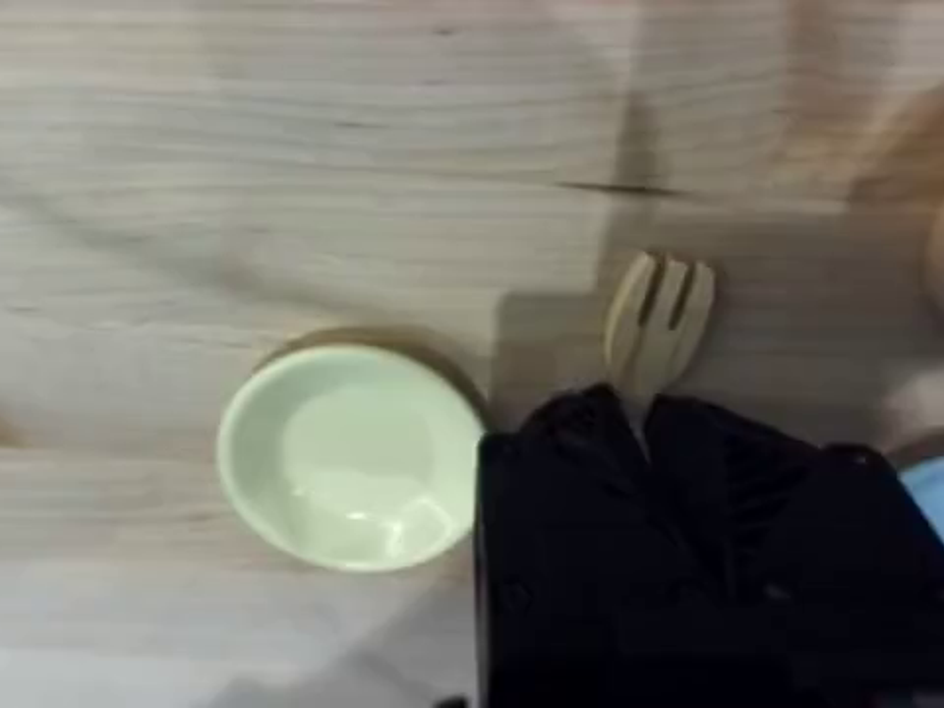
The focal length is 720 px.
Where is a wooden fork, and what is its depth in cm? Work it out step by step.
Pixel: (655, 329)
Opposite edges: (609, 309), (697, 348)
Size in the image = sqrt((697 - 609)^2 + (348 - 309)^2) = 96 px
Actual size ≈ 2.7 cm
Depth = focal length * actual size / size in the image = 720 * 2.7 / 96 = 20.3 cm
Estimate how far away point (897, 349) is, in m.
0.20
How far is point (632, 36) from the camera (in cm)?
16.5
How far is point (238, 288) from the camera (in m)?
0.19
